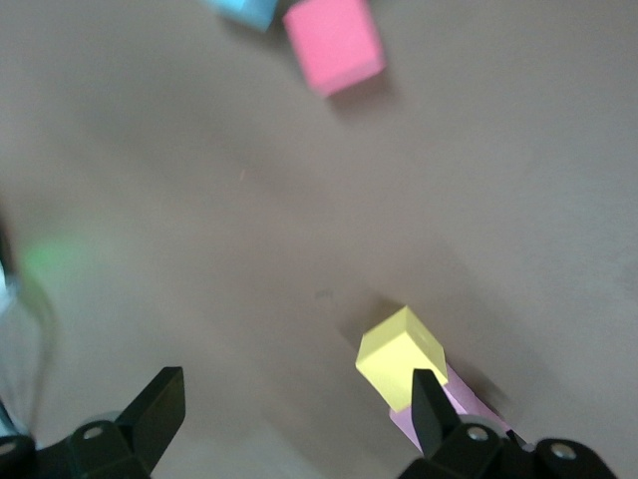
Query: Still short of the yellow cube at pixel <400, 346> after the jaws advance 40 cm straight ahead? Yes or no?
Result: no
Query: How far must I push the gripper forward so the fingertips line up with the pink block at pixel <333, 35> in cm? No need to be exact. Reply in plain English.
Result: Ignoring sideways offset, the pink block at pixel <333, 35> is ahead of the fingertips along the gripper's axis by 16 cm.
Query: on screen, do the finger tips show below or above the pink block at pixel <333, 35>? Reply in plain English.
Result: The finger tips appear below the pink block at pixel <333, 35> in the image.
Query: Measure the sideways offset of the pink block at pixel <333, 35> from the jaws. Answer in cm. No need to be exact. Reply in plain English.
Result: The sideways correction needed to align the end effector with the pink block at pixel <333, 35> is 2 cm to the right.
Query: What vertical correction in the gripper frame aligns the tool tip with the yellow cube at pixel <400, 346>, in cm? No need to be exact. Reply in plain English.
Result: The TCP, moving up or down in the tool frame to center on the yellow cube at pixel <400, 346>, needs to go 5 cm down.
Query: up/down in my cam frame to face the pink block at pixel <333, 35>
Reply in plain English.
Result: In image space, the end effector points at the pink block at pixel <333, 35> after moving up.
